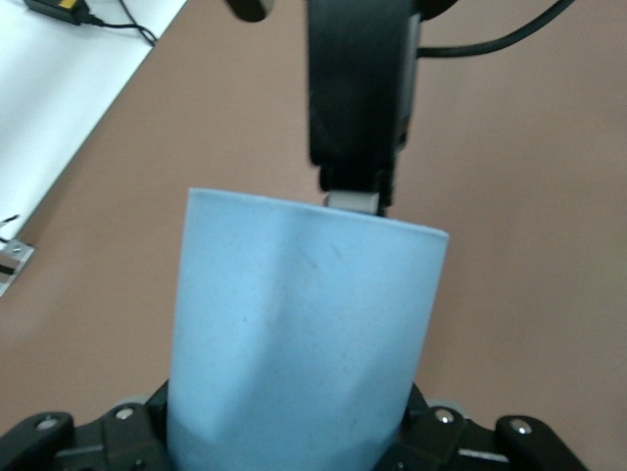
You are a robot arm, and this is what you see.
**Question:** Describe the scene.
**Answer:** A light blue cup fills the lower middle of the view, with black robotic parts on both sides of it and a black arm-like part above. Behind it is a plain brown surface, and a white surface with a small black box and cables is at the top left.

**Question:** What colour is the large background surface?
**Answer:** Brown

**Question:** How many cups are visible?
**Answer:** Just one

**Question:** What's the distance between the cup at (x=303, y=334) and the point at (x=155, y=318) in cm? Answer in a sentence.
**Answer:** The direct distance between the cup at (x=303, y=334) and the point at (x=155, y=318) works out to 50.6 centimetres.

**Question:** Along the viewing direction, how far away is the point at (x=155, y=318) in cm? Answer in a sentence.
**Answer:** The point at (x=155, y=318) has a depth from the camera of 52.8 centimetres.

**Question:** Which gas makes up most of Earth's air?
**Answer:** Nitrogen

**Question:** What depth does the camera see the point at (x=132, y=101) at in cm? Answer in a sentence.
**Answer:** The camera is separated from the point at (x=132, y=101) by 63.4 centimetres.

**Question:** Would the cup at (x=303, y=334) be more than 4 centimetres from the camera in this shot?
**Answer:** Yes

